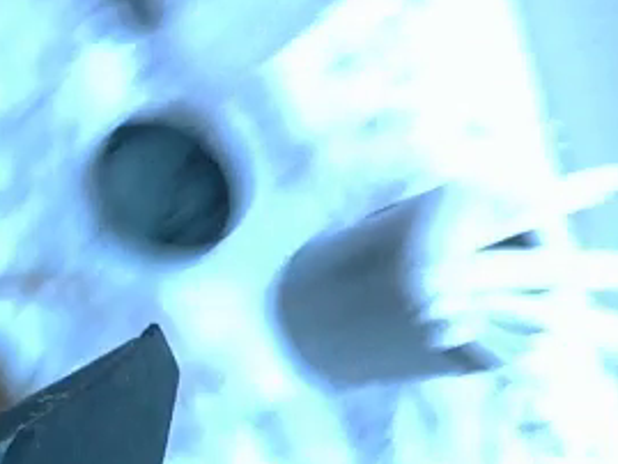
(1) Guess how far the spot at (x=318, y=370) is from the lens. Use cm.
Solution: roughly 60 cm
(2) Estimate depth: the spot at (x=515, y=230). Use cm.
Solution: roughly 52 cm
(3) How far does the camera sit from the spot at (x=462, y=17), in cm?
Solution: roughly 76 cm
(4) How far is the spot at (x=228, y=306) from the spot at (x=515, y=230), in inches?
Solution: roughly 8 in
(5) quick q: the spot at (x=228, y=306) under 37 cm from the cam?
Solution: no
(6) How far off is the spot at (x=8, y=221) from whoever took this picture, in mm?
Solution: roughly 551 mm
